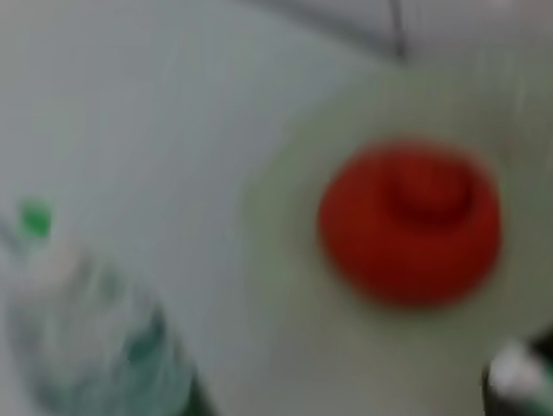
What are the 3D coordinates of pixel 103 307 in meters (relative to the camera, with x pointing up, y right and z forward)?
(-0.033, -0.058, 0.320)

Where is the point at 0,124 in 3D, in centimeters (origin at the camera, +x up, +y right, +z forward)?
(5.5, -18.3, 64.2)

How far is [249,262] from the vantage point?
1.656 feet

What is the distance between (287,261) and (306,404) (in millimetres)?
68

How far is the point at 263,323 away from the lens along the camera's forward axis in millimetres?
472

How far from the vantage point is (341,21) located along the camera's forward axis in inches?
25.14

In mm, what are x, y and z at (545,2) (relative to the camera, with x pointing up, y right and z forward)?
(105, 138, 505)

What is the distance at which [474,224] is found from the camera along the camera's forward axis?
436mm

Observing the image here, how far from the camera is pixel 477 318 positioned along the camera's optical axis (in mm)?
444

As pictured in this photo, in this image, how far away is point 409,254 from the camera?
431 mm

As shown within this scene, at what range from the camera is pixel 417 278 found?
0.43 m

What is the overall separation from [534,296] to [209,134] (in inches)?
9.14

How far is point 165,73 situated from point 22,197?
132 millimetres

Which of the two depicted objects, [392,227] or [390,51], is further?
[390,51]

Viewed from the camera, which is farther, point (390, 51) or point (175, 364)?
point (390, 51)

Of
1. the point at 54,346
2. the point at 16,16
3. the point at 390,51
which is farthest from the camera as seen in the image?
the point at 16,16

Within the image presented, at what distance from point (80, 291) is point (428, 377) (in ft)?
0.59

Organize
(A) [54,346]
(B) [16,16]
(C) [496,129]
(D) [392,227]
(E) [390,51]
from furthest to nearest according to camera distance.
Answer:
(B) [16,16], (E) [390,51], (C) [496,129], (D) [392,227], (A) [54,346]

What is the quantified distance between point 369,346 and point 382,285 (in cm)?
3.3

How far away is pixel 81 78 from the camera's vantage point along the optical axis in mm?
661

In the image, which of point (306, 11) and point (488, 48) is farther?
point (306, 11)

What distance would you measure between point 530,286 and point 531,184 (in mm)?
66

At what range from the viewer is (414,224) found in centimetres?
43.8
